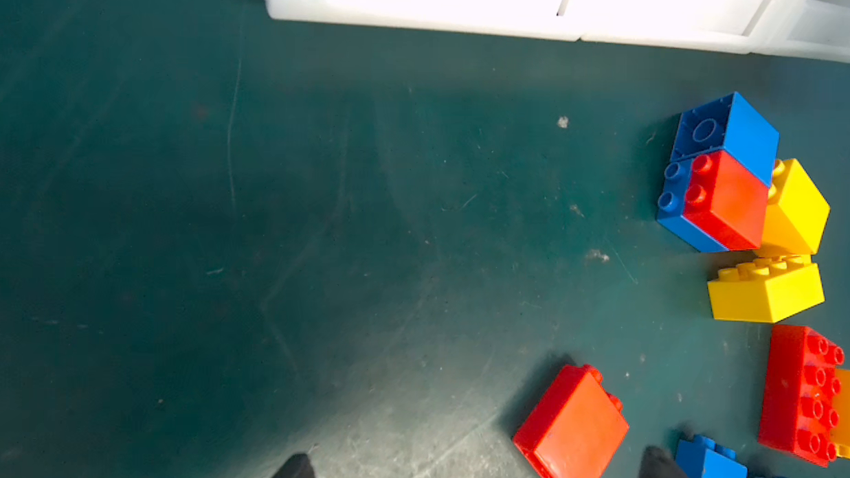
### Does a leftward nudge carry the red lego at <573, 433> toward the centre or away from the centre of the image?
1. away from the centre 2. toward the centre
2

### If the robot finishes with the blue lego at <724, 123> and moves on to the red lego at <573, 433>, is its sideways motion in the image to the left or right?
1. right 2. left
2

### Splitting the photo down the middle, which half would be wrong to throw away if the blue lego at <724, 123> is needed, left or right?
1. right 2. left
1

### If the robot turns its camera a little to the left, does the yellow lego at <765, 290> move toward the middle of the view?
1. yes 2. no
2

